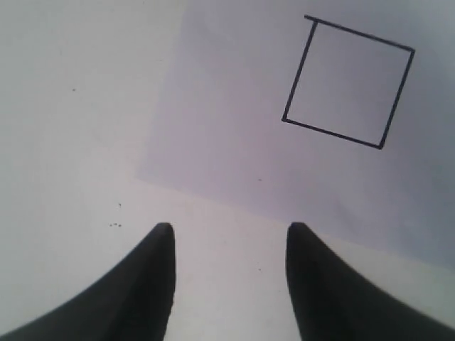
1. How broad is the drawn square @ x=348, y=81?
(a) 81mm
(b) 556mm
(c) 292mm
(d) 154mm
a
